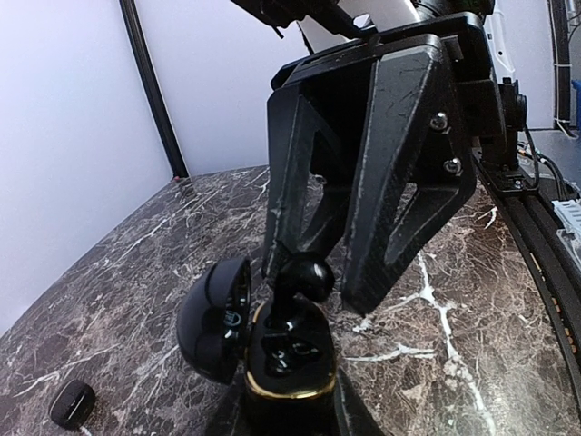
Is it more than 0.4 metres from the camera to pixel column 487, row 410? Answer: No
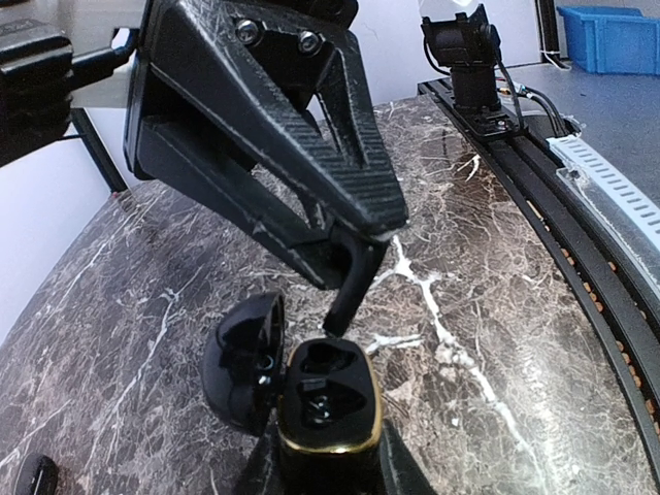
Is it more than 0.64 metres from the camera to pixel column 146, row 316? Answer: No
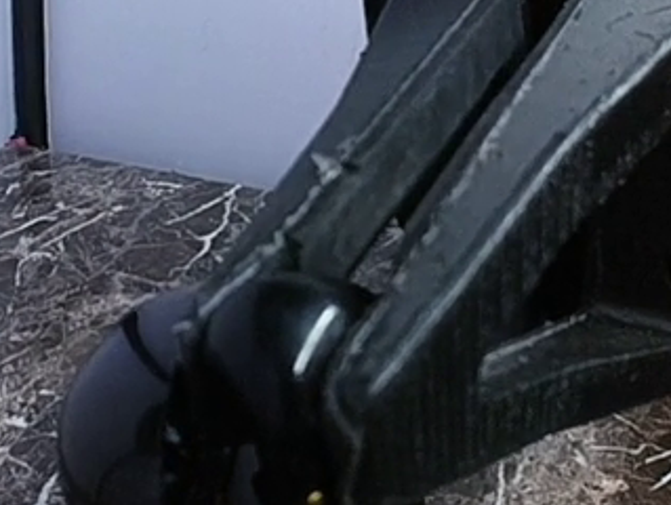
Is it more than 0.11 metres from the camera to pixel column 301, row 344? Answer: No
